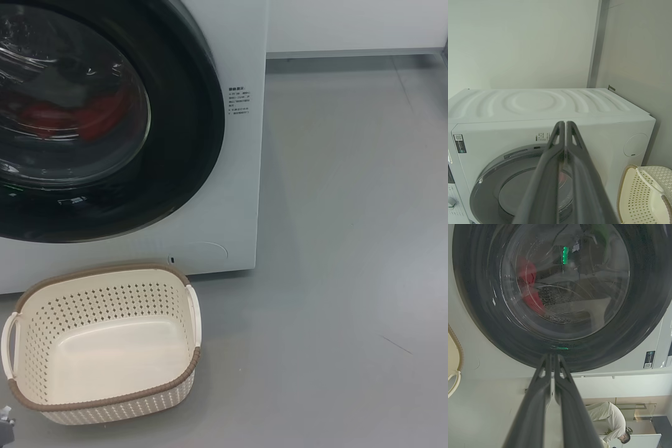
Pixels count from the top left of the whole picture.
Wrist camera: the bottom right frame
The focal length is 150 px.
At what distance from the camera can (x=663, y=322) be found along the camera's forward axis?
1.175 ft

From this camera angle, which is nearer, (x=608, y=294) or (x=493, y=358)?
(x=608, y=294)

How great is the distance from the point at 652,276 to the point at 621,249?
0.084 meters

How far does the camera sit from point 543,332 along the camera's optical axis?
40.1 centimetres

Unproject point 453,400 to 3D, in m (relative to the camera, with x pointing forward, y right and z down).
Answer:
(0.552, -0.395, 0.238)

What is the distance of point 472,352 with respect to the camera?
0.472m

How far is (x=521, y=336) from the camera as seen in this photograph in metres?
0.388

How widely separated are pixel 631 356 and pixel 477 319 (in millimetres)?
401

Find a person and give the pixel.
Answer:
(609, 418)

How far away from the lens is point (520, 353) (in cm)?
39.9

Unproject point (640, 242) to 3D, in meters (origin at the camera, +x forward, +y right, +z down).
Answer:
(0.277, 0.147, -0.172)

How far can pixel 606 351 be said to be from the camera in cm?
37.0

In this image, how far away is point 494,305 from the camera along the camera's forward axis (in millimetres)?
343

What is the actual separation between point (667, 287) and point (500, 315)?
34.8 cm

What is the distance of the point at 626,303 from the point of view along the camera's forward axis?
34.1cm

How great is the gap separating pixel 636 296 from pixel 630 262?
0.070 metres

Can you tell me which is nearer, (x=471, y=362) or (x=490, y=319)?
(x=490, y=319)

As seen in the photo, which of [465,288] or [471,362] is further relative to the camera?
[471,362]
